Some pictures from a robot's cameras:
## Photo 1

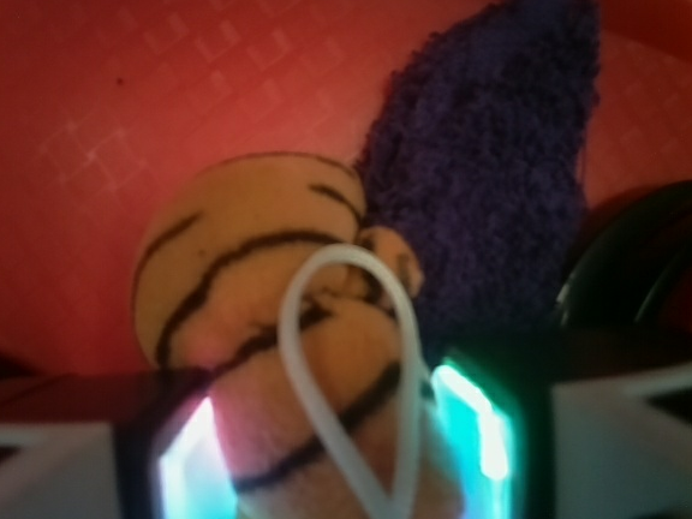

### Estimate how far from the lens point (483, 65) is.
0.069 meters

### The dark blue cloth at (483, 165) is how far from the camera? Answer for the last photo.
0.069 meters

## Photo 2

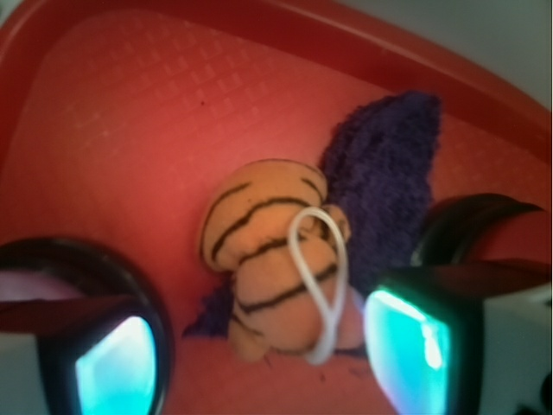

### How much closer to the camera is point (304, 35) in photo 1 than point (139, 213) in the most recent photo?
0.025 meters

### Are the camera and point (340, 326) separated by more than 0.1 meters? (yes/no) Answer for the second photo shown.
no

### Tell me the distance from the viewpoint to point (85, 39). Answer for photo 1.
0.079 meters

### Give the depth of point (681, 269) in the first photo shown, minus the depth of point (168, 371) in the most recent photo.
-0.037 meters

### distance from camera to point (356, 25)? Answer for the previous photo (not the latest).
0.084 meters

